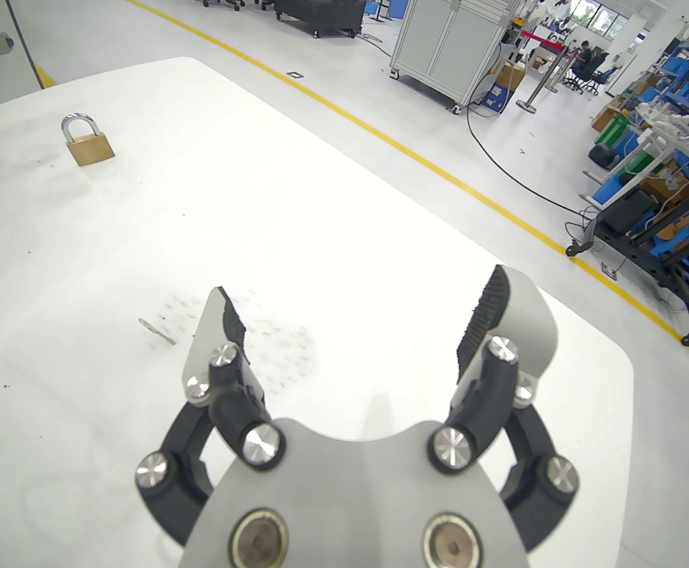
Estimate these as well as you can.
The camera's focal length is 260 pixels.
What's the z-distance of the thin silver key at (x=155, y=330) from the camera in millimetres? Leave out the unit.
Answer:
222
quick q: the surface at (x=227, y=87) under 780 millimetres from the cam?
Answer:
Yes.
So how far away from us is the small brass padlock at (x=88, y=145) in this picture in millimetres? Leave out the unit.
Answer:
303
Can you tell how far the surface at (x=622, y=226) is from the camera in millimetres? Leave out the unit.
Answer:
1523
Does the surface at (x=311, y=104) appear deeper in the image than the surface at (x=451, y=109)?
Answer:
No.
the depth at the surface at (x=402, y=28) in millimetres? Leave out the unit.
Answer:
2430
Out of the surface at (x=181, y=85) and the surface at (x=568, y=398), which is closer in?
Answer:
surface at (x=568, y=398)
